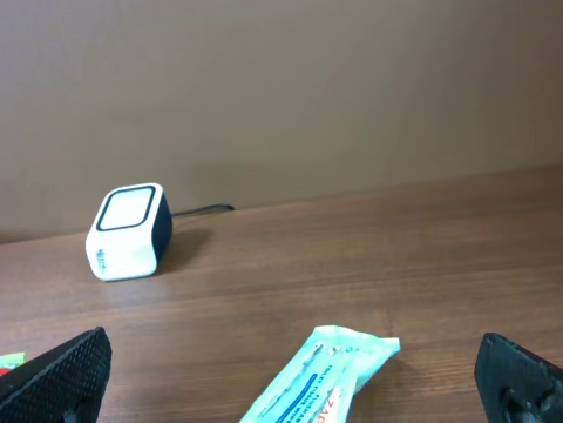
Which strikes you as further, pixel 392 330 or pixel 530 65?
pixel 530 65

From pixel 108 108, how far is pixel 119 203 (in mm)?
156

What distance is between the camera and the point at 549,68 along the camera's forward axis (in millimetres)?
526

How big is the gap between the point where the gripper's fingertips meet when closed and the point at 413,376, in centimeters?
24.0

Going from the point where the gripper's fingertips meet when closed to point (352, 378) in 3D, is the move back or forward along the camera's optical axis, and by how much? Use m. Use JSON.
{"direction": "forward", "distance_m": 0.166}

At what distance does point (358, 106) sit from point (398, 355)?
372 mm

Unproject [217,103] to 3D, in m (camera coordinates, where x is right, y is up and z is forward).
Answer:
(-0.095, 0.160, 0.569)

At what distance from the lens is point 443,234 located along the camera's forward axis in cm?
46.8

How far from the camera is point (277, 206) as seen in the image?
627 millimetres

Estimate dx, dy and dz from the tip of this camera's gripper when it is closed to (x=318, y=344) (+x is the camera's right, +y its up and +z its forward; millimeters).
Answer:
(28, -76, 219)

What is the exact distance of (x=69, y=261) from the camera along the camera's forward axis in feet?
1.911

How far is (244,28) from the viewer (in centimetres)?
52.0

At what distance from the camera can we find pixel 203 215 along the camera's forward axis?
2.109ft

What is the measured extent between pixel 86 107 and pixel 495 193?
621 millimetres

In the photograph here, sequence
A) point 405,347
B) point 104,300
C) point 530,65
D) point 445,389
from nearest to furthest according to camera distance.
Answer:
point 445,389 < point 405,347 < point 104,300 < point 530,65

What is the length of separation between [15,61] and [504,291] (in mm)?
693

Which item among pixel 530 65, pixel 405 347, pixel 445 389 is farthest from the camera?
pixel 530 65

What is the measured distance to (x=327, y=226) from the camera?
538 mm

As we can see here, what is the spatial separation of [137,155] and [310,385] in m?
0.473

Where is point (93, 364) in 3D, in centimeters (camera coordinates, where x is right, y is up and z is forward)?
(-4.3, -3.5, 8.9)

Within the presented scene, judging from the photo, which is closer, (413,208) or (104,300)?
(104,300)

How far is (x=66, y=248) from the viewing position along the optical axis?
0.625m

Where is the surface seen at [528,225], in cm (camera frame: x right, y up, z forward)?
(30.1, -1.6, 45.2)

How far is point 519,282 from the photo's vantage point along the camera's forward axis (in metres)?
0.365

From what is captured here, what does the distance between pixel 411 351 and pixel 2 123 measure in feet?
2.164

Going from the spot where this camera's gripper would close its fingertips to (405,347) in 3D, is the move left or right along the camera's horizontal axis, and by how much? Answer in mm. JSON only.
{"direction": "right", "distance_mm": 102}

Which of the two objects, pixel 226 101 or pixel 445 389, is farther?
pixel 226 101
